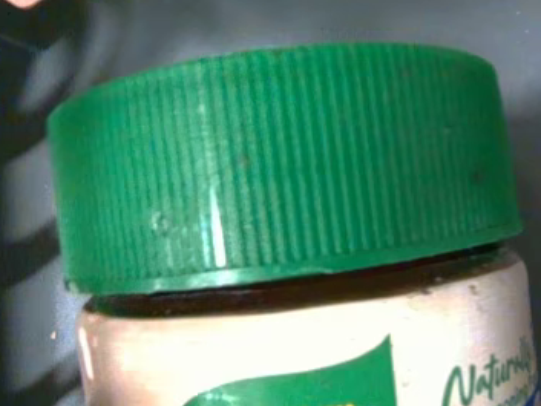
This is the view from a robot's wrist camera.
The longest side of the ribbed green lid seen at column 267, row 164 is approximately 6 cm.
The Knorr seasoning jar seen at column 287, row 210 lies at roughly 6 cm from the camera.
